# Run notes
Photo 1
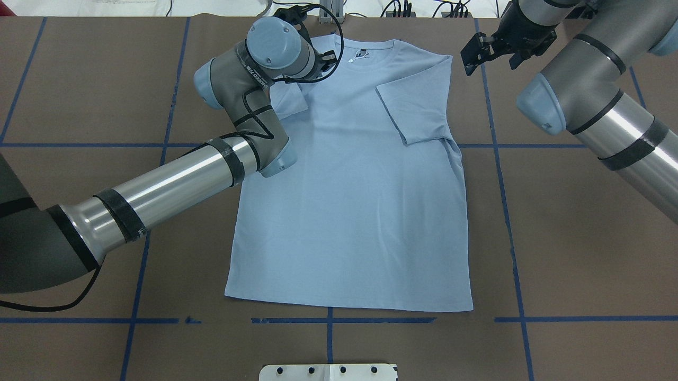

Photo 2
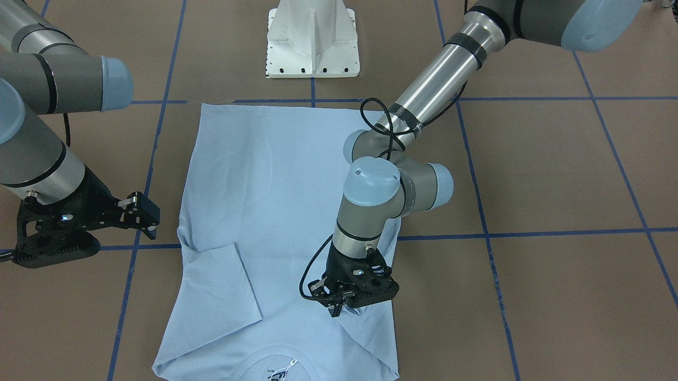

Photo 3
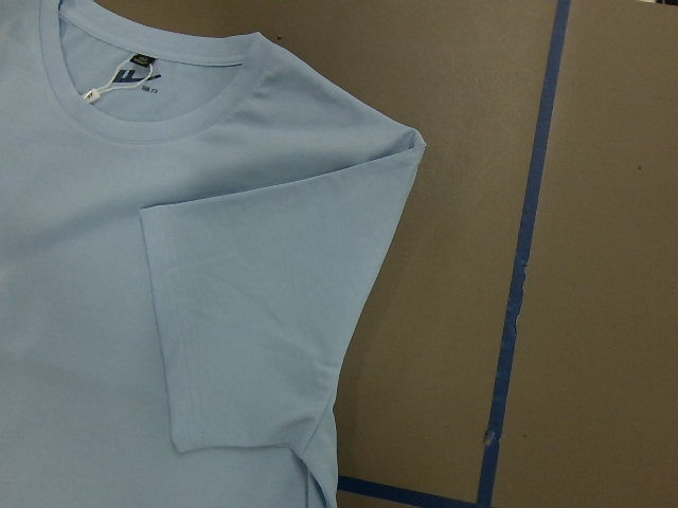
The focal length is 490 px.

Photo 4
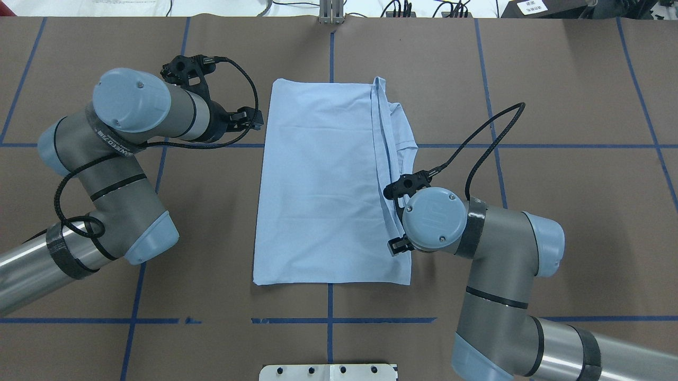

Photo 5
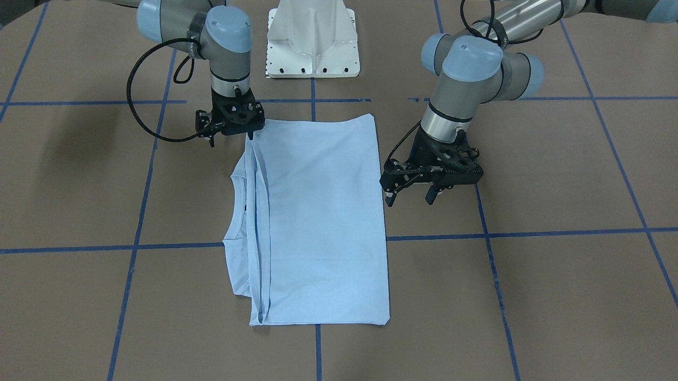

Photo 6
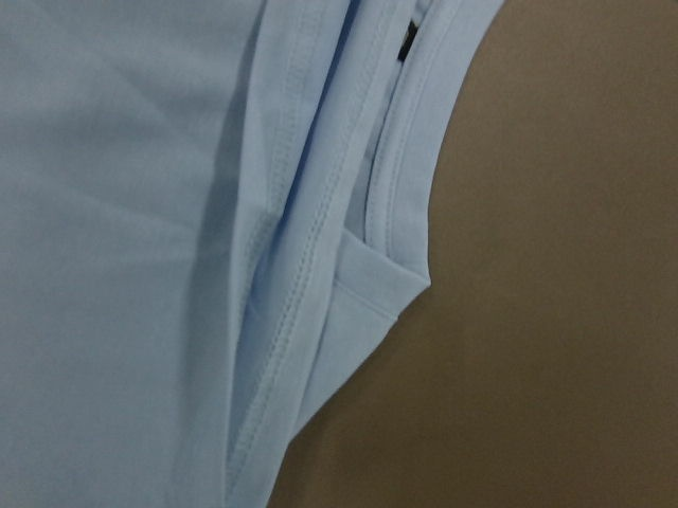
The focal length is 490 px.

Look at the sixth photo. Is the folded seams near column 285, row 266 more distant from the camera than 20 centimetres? No.
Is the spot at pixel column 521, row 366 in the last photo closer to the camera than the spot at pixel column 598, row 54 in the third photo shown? Yes.
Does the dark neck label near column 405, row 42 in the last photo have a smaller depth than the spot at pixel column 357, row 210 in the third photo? Yes.
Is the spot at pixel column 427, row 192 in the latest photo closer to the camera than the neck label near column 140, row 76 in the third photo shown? Yes.
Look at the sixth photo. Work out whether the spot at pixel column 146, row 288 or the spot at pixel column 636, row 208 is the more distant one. The spot at pixel column 636, row 208.
